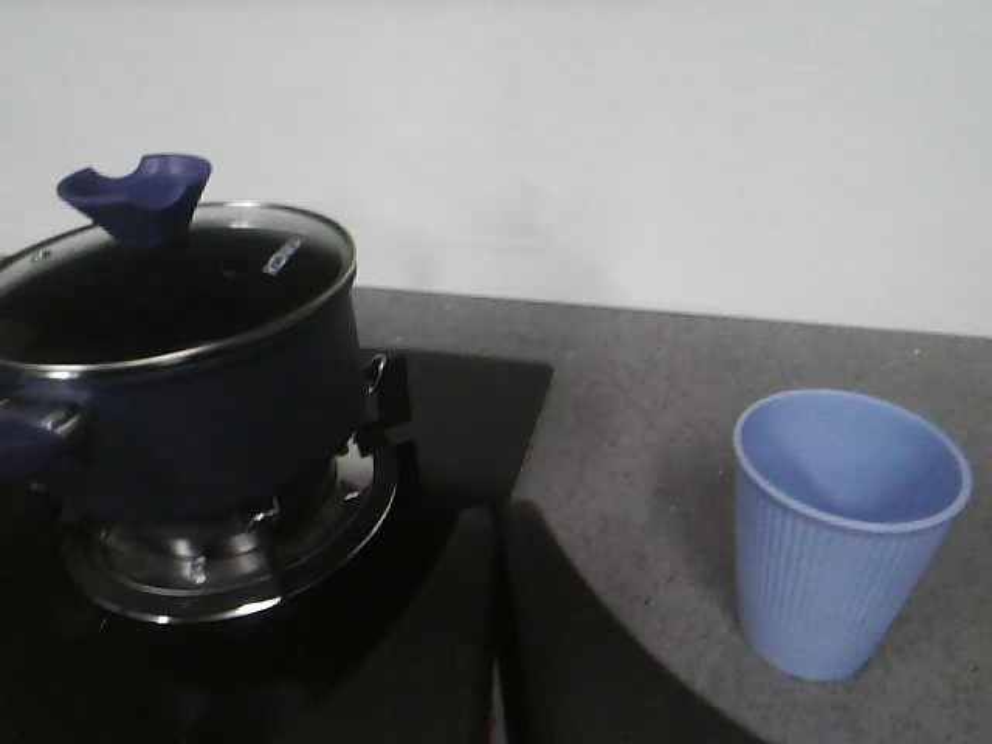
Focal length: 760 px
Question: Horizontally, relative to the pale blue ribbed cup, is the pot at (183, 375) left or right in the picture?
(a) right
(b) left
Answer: b

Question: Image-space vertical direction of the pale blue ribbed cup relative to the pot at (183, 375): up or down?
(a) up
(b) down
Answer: b

